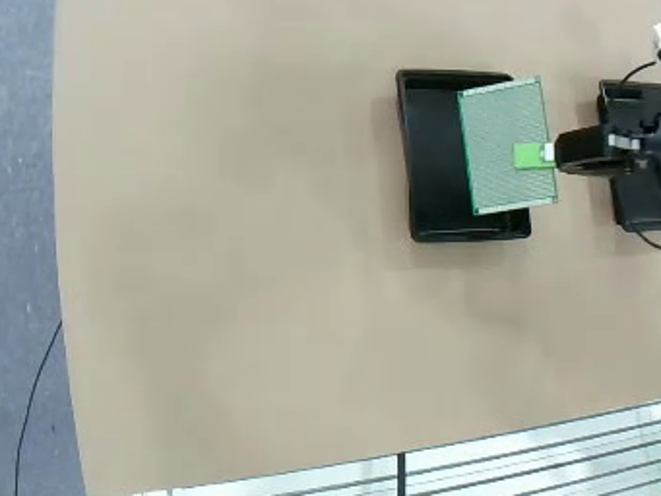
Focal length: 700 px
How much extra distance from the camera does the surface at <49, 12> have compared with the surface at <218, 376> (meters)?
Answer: 0.884 m
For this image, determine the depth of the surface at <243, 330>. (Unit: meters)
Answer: 0.687 m
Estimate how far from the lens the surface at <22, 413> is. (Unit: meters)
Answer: 1.430 m
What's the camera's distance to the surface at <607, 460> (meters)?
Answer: 0.899 m
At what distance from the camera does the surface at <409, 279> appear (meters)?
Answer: 0.731 m
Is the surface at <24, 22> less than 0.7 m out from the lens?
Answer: no
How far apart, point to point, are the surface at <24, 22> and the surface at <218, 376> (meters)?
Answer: 1.278 m
